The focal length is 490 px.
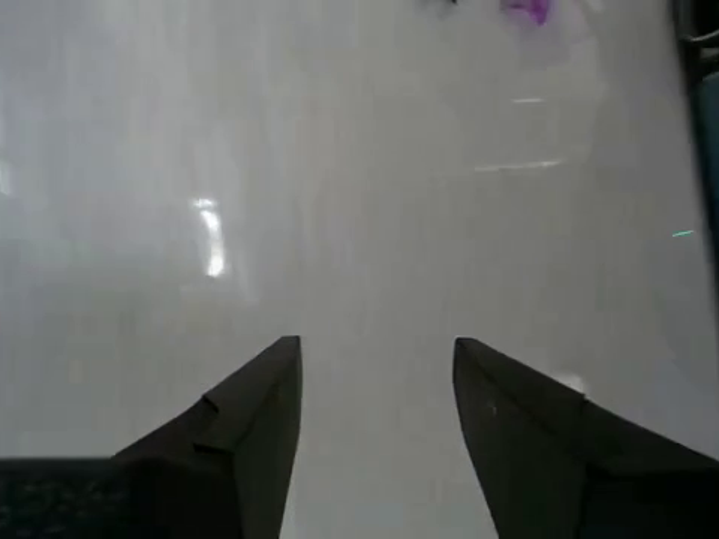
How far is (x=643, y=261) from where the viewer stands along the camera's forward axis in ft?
0.894

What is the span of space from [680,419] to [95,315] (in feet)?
1.005

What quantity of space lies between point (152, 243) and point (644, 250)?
9.96 inches

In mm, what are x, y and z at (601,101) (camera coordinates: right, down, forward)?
(127, -89, 262)

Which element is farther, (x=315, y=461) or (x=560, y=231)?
(x=560, y=231)

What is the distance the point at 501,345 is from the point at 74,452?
179 mm

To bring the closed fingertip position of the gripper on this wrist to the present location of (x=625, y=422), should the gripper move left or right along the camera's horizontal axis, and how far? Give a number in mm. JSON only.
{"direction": "right", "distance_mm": 33}

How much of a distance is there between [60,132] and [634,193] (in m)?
0.274

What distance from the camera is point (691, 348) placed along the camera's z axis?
11.31 inches

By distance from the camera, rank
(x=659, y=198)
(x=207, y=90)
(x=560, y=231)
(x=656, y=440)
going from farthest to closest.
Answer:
(x=659, y=198) → (x=560, y=231) → (x=207, y=90) → (x=656, y=440)

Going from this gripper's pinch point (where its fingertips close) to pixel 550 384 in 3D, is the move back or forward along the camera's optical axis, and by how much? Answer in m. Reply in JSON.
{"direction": "back", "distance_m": 0.027}

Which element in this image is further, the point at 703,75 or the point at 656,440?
the point at 703,75

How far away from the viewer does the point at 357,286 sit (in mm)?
199

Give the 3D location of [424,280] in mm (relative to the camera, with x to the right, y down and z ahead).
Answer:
(28, 5, 213)

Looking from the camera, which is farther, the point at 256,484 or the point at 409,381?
the point at 409,381

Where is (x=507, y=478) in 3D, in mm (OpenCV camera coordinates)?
(24, 35, 81)

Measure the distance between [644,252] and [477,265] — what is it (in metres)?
0.114

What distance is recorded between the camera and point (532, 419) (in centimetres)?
7.3

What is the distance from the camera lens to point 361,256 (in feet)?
0.658

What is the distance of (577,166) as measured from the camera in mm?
253

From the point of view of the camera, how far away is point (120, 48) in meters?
0.164

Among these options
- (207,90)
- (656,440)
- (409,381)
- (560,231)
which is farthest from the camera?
(560,231)

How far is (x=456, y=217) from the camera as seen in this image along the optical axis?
0.724 ft

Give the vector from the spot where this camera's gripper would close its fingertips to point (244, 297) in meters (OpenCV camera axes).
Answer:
(-0.048, -0.010, 0.070)

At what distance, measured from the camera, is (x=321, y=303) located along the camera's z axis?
0.192 meters

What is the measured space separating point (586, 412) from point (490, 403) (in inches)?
0.69

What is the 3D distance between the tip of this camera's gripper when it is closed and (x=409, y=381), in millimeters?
103
